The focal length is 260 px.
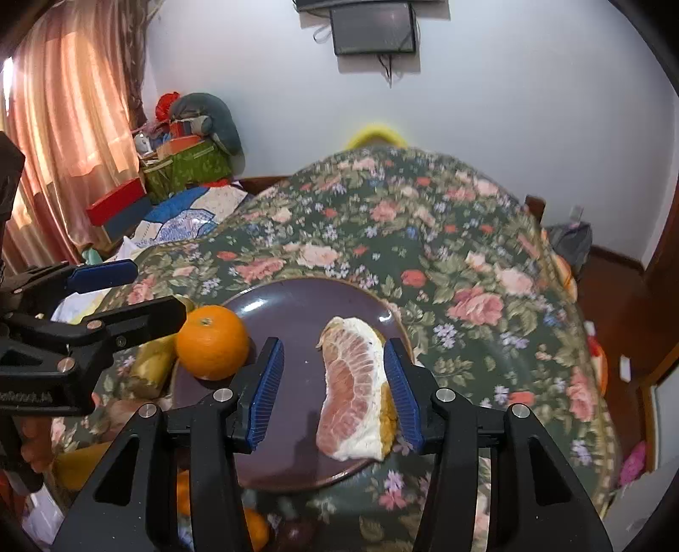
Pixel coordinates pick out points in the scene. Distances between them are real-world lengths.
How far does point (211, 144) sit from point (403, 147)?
1358 millimetres

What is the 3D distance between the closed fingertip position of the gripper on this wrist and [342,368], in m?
0.053

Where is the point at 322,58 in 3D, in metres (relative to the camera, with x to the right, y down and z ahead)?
(-0.045, -1.156, 0.996)

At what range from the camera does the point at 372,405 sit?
144mm

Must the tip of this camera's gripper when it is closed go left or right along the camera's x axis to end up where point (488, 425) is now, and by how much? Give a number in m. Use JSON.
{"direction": "right", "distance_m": 0.044}

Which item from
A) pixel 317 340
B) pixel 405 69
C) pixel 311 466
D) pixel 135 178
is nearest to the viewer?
pixel 311 466

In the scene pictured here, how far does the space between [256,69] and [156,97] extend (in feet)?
3.285

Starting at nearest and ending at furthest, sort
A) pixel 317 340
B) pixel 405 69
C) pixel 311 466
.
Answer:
pixel 311 466
pixel 317 340
pixel 405 69

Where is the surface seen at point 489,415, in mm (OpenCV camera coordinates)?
(48, 41, 62)

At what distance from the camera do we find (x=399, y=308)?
244 millimetres

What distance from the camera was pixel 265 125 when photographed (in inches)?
53.36

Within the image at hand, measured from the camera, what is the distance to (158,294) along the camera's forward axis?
0.901ft

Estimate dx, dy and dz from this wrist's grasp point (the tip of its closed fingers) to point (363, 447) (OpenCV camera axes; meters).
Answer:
(0.018, 0.061, 0.002)

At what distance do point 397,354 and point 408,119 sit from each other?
1.371 m

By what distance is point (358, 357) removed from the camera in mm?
173

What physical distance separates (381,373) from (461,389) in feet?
0.238

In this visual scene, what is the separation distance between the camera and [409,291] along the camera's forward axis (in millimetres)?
265

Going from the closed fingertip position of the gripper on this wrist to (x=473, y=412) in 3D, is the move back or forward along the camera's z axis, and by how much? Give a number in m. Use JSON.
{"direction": "back", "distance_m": 0.068}

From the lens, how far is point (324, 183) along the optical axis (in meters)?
0.520

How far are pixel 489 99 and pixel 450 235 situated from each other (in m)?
1.138

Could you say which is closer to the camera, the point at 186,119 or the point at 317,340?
the point at 317,340

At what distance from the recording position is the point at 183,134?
1248 mm

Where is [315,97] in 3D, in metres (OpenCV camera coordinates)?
(-0.084, -0.997, 1.166)

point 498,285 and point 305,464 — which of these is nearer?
point 305,464

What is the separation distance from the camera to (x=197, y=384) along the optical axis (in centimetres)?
19.0

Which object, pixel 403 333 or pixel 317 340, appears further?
pixel 317 340

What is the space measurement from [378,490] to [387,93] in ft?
4.703
